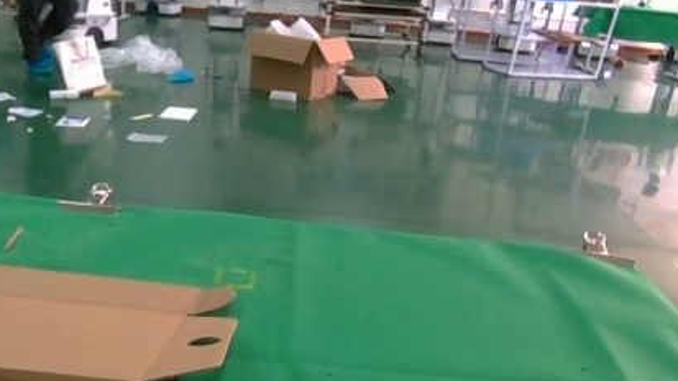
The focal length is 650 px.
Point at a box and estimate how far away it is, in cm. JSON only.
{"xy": [301, 66], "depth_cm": 390.3}
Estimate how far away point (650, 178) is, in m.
3.051
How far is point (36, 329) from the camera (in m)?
0.476
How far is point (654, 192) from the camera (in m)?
2.896
